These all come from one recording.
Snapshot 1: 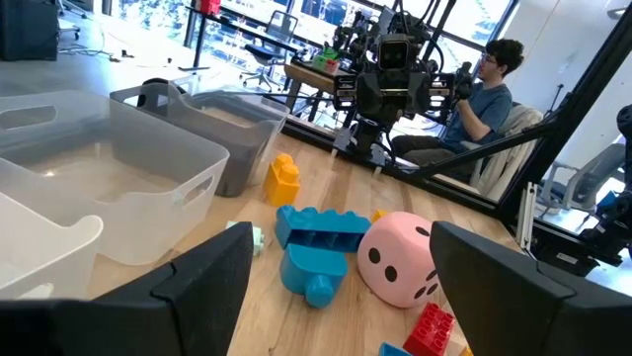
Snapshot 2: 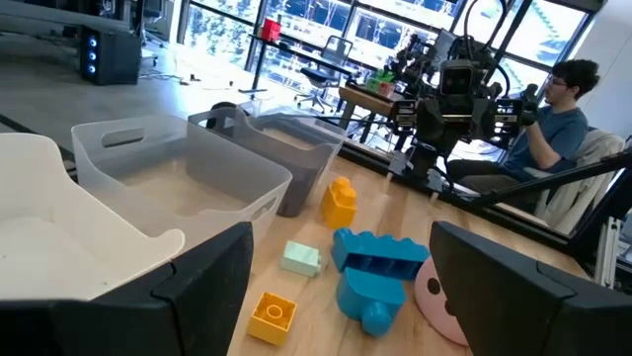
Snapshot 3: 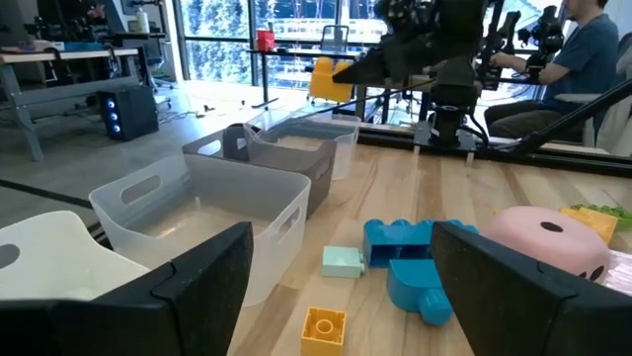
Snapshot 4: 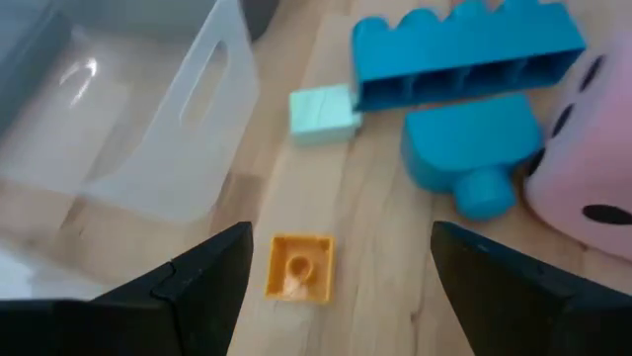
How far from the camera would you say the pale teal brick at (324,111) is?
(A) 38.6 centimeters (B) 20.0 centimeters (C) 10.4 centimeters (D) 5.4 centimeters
B
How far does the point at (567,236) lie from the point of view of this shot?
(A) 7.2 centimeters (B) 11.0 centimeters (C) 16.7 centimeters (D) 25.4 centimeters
C
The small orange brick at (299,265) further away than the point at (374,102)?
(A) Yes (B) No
B
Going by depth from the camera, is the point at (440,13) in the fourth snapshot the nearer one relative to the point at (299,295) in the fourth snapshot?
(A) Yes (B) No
B
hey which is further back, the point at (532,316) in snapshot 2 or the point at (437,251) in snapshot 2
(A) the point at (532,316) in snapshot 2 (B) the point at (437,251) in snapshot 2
B
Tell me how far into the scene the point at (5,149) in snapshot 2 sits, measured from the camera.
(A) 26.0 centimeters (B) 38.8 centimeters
A
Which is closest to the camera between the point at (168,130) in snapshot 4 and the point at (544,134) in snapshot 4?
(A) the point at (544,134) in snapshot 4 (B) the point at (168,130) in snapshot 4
B
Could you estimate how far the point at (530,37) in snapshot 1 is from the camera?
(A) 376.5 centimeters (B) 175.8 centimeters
A
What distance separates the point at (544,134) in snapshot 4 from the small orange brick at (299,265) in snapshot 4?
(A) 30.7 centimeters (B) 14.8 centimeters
B
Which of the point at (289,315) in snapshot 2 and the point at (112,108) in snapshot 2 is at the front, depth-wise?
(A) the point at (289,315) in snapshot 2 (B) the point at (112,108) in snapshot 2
A
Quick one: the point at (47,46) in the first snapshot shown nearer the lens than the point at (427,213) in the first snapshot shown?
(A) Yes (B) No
B
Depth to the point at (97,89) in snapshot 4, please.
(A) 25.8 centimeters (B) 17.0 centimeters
A
